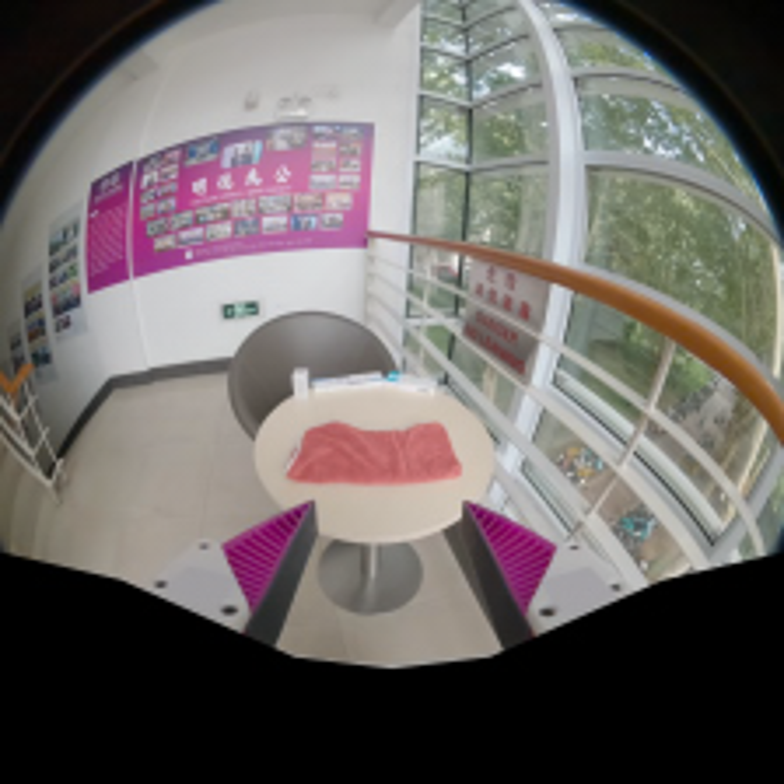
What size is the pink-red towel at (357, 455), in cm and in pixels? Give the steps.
True size ≈ 35.8 cm
Endpoints: (295, 455), (453, 455)
Size in pixels = 453 − 295 = 158 px
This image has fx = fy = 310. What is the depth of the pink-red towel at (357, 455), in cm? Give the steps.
Depth = focal length × true size / size in pixels = 310 × 35.8 / 158 = 70.2 cm
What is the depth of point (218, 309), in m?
2.310
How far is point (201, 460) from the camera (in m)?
1.604
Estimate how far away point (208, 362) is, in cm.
248.3
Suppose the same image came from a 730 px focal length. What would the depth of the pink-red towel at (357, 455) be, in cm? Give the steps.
Depth = focal length × true size / size in pixels = 730 × 35.8 / 158 = 165.4 cm
